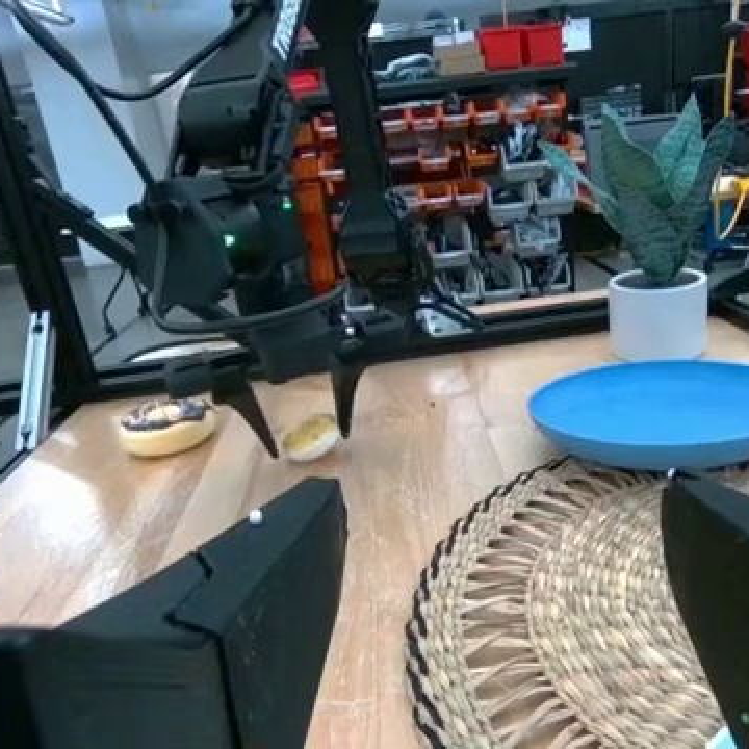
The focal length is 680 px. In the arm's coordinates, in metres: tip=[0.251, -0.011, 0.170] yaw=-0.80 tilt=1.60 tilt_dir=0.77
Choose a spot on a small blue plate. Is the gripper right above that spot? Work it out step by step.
Small blue plate: pixel (639, 415)
Spot straight below the gripper: below the picture
Gap right in the picture ≈ 0.124 m
Gap up in the picture ≈ 0.389 m
Picture right, in the arm's axes = (cos(yaw), sin(yaw)) = (cos(-0.80), sin(-0.80)) = (0.697, -0.717)
Picture up, in the arm's axes = (-sin(yaw), cos(yaw)) = (0.717, 0.697)
Move = gap right × picture right + gap up × picture up = 0.124 × (0.697, -0.717) + 0.389 × (0.717, 0.697) = (0.365, 0.182) m
Target = tip + move = (0.251, -0.011) + (0.365, 0.182) = (0.616, 0.171) m
Distance to move = √(0.365² + 0.182²) = 0.408 m
Lined up (within 0.02 m)? 0.408 ≥ 0.02, so no
